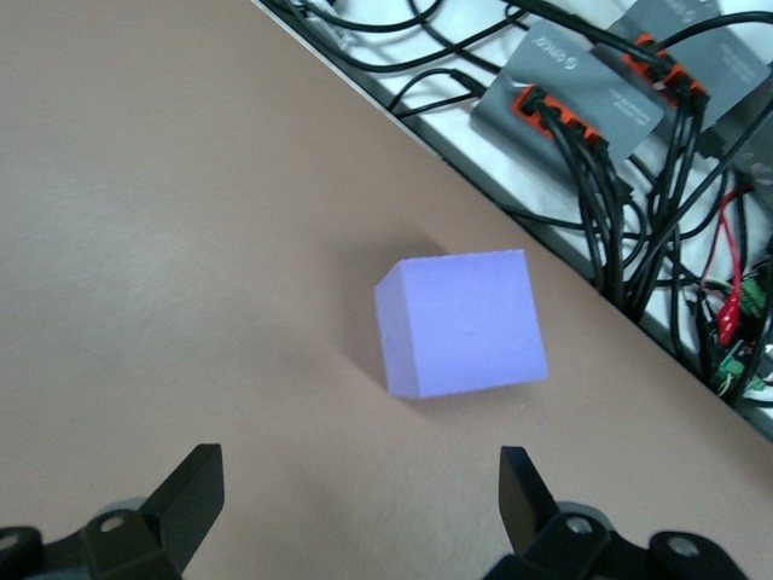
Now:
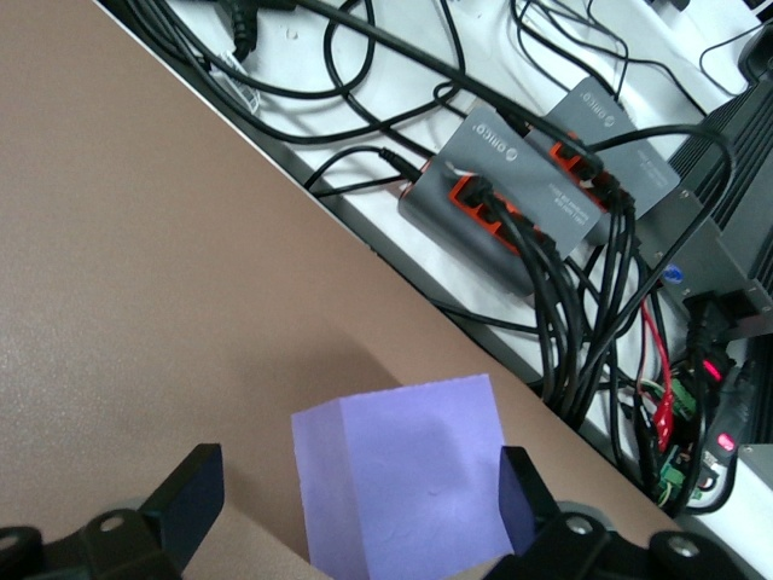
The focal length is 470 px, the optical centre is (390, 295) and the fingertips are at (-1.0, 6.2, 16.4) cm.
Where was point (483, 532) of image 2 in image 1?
[510, 363]
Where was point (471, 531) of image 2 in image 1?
[500, 360]
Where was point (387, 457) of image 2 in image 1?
[435, 304]
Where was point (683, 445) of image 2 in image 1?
[748, 339]
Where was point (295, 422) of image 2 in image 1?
[376, 291]
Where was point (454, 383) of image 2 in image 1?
[493, 255]
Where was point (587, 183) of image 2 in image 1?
[659, 84]
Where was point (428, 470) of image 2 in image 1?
[467, 316]
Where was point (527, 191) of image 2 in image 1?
[586, 97]
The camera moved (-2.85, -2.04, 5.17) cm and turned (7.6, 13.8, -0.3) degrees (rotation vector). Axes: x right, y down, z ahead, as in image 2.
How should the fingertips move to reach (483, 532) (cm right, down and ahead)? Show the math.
In image 1: (510, 363)
Lens distortion: small
Without the rotation = (510, 363) rotated by (-7.6, -13.8, 0.3) degrees = (395, 426)
Parallax in y = 426 - 532 = -106 px
Pixels from centre = 426 - 295 = 131 px
Depth = (focal length · move down - pixels from centre · move ahead) / parallax = (470 · (-2.04) - 131 · 5.17) / (-106) = (-958.8 - 677.27) / (-106) = -1636.07 / (-106) = 15.4 cm
Right of the camera = (x - centre x) · depth / focal length = (483 - 390) · 15.4 / 470 = 3.0 cm
Down from the camera = (y - centre y) · depth / focal length = (532 - 295) · 15.4 / 470 = 7.8 cm
From the fingertips = (right, down, depth) - fingertips = (3.0, 7.8, 15.4) - (-1.0, 6.2, 16.4) = (4.0, 1.6, -1.0) cm
Is that point where the fingertips would close? maybe
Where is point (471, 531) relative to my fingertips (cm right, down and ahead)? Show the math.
In image 1: (500, 360)
Lens distortion: small
Without the rotation = (500, 360) rotated by (-7.6, -13.8, 0.3) degrees = (386, 423)
Parallax in y = 423 - 531 = -108 px
Pixels from centre = 423 - 295 = 128 px
Depth = (focal length · move down - pixels from centre · move ahead) / parallax = (470 · (-2.04) - 128 · 5.17) / (-108) = (-958.8 - 661.76) / (-108) = -1620.56 / (-108) = 15.0 cm
Right of the camera = (x - centre x) · depth / focal length = (471 - 390) · 15.0 / 470 = 2.6 cm
Down from the camera = (y - centre y) · depth / focal length = (531 - 295) · 15.0 / 470 = 7.5 cm
From the fingertips = (right, down, depth) - fingertips = (2.6, 7.5, 15.0) - (-1.0, 6.2, 16.4) = (3.6, 1.3, -1.4) cm
Is that point where the fingertips would close? maybe
